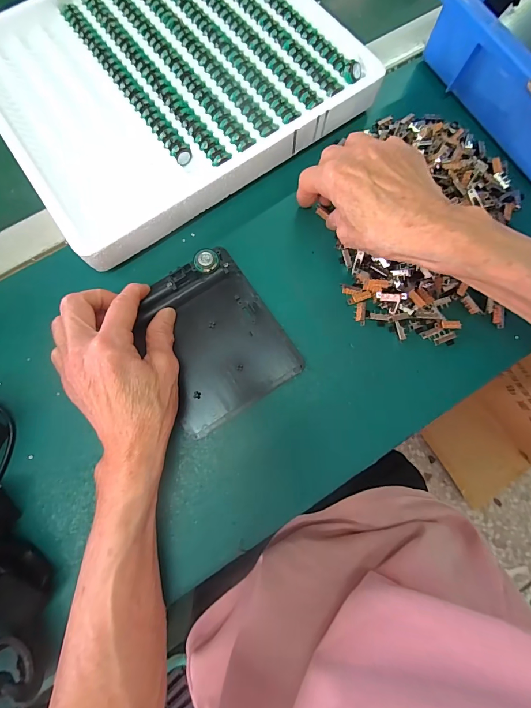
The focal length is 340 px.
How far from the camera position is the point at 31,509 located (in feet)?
0.865

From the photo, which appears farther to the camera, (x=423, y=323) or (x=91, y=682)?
(x=423, y=323)

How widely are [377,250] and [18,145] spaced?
0.314m

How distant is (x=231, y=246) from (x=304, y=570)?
1.012 ft

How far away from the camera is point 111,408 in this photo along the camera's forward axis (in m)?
0.225

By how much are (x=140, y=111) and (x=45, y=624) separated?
16.33 inches

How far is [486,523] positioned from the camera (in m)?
1.033

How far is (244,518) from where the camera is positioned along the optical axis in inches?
10.65

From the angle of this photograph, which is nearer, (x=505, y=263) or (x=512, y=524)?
(x=505, y=263)

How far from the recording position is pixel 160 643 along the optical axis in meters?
0.240

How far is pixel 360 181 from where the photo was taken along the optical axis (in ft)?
0.715

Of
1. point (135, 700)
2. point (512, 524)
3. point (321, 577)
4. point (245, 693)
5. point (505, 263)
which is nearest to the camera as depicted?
point (505, 263)

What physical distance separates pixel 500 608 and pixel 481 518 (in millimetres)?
830

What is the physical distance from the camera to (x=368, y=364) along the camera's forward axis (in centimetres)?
29.3

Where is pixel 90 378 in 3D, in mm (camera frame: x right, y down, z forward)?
(-117, 15, 222)

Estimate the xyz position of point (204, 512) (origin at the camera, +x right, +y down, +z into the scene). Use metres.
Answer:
(-0.047, 0.118, 0.268)

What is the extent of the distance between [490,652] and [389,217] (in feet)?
0.827

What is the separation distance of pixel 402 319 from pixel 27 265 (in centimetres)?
33.3

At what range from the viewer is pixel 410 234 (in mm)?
209

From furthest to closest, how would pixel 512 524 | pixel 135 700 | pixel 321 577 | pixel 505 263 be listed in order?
pixel 512 524, pixel 321 577, pixel 135 700, pixel 505 263

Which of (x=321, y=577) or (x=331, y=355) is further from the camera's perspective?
(x=321, y=577)

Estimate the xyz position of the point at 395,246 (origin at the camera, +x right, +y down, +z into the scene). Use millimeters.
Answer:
(83, -70, 217)

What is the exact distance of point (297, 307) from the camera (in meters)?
0.294
